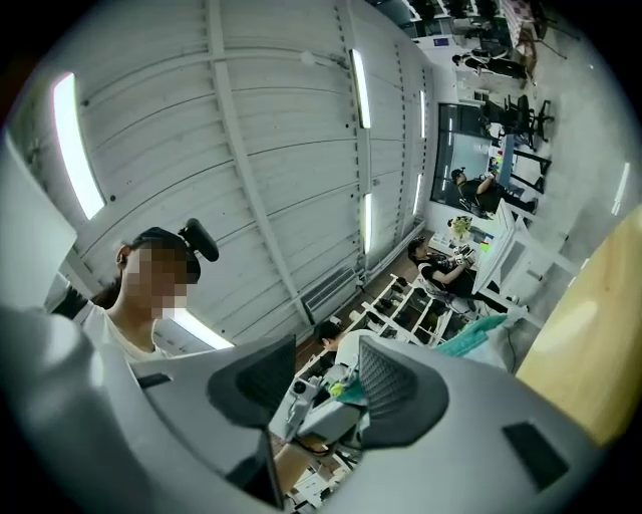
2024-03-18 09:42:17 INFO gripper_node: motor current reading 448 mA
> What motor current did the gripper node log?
The gripper node logged a motor current of 448 mA.
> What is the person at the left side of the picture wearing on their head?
A dark cap
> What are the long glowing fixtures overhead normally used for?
They are normally used to light up the room.
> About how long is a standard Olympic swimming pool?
A standard Olympic swimming pool is 50 metres long.
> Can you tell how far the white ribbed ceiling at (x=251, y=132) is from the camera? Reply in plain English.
Estimated at 124 cm.
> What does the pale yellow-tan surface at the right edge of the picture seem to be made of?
It seems to be made of wood.
